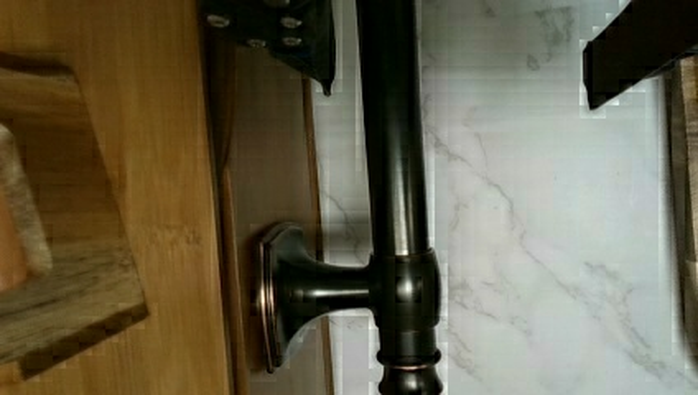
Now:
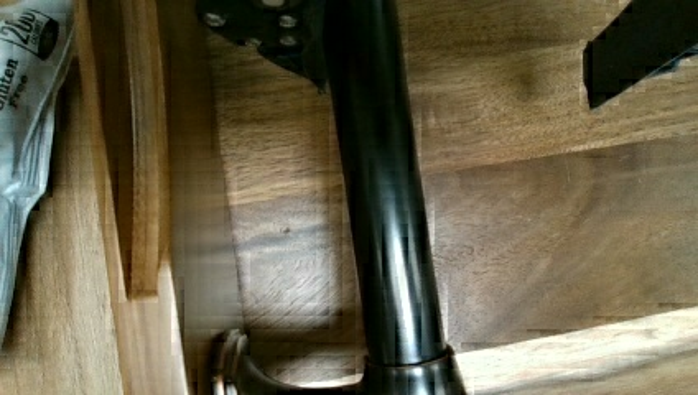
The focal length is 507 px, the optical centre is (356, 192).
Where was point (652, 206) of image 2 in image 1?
out of view
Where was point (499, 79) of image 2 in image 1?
out of view
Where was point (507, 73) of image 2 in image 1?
out of view
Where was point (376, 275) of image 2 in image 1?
moved
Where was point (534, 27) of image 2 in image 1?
out of view
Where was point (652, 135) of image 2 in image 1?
out of view
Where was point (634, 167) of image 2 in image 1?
out of view
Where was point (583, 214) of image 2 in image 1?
out of view
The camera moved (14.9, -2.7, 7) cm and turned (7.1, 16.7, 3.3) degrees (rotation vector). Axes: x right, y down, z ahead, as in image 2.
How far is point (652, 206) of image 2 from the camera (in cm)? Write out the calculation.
In image 1: out of view, so can't triangulate
Depth ≈ 21.4 cm
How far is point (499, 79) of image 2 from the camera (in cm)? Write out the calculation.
In image 1: out of view, so can't triangulate
Depth ≈ 20.7 cm
